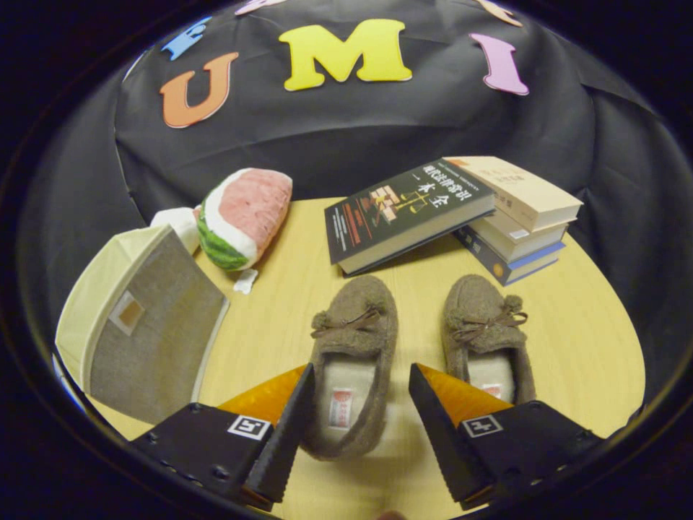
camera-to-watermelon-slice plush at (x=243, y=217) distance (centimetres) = 35.2
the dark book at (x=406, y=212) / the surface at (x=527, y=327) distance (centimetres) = 25.9
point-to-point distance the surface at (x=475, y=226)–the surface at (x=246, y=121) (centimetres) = 67.9
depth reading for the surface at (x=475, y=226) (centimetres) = 32.8
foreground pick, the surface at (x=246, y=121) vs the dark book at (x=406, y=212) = dark book at (x=406, y=212)
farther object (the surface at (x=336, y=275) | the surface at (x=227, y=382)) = surface at (x=336, y=275)
